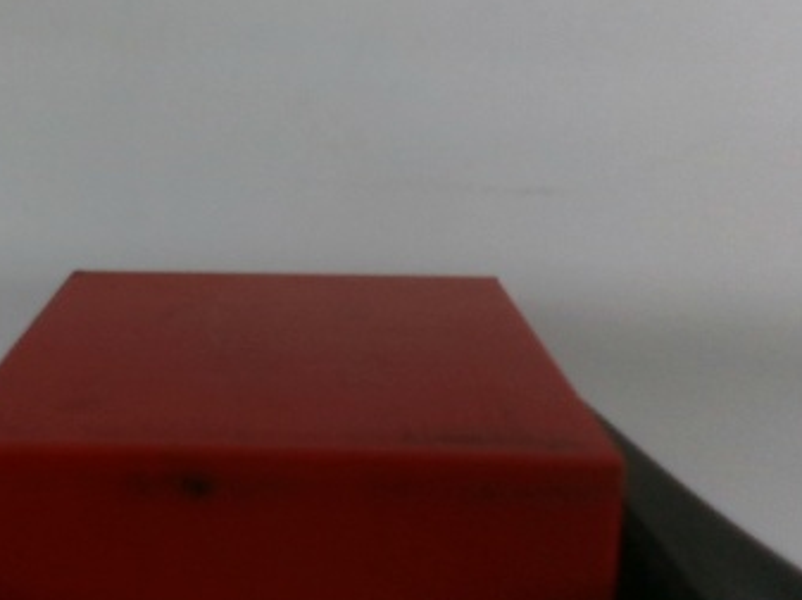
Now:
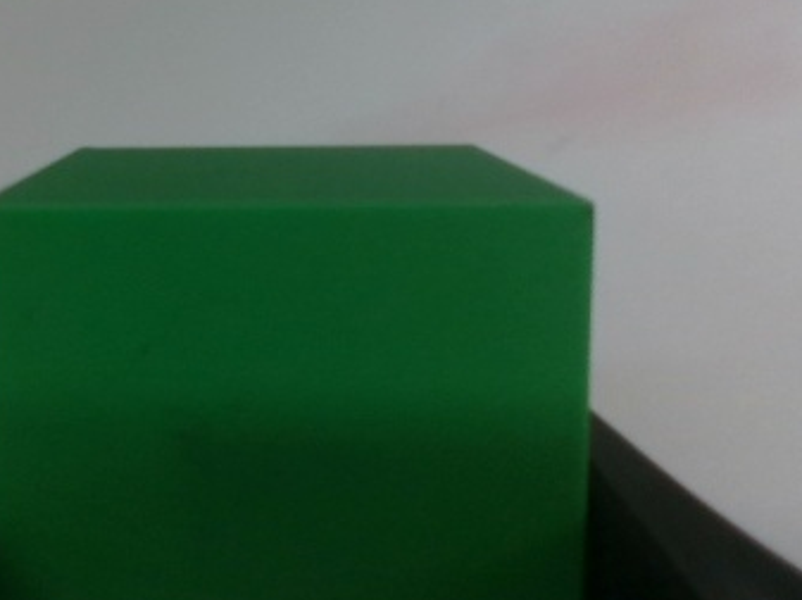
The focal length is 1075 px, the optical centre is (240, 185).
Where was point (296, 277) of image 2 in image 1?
moved
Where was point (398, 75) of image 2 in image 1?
out of view
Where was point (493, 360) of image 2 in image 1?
moved
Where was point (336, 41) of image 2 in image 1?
out of view
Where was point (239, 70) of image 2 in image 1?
out of view
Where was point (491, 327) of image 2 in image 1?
moved
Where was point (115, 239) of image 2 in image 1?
moved
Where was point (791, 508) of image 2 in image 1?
out of view
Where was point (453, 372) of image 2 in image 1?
moved
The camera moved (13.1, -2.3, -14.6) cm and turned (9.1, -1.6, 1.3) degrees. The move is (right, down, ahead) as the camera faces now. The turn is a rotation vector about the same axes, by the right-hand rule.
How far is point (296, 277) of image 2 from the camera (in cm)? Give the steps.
Match in image 1: it moved, so can't triangulate
Depth ≈ 9.3 cm
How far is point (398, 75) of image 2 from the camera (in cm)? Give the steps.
Match in image 1: out of view, so can't triangulate
Depth ≈ 31.9 cm
